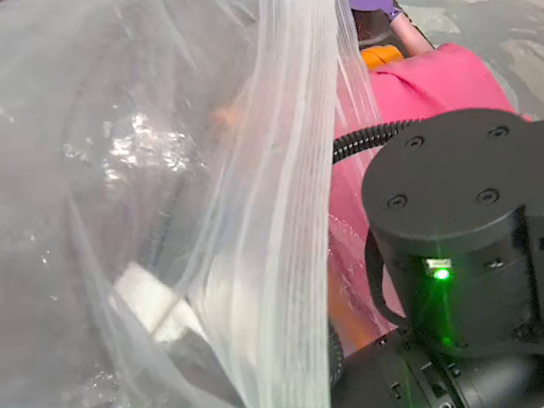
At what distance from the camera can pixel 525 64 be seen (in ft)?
1.919

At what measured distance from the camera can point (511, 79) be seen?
60.3cm

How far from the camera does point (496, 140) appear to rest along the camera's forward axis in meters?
0.157

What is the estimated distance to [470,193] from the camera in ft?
0.486

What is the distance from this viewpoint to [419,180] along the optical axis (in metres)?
0.160

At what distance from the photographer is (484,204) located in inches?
5.64

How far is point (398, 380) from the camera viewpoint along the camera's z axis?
18.7cm

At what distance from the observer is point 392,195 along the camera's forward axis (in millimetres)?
160

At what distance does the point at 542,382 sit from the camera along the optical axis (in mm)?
176
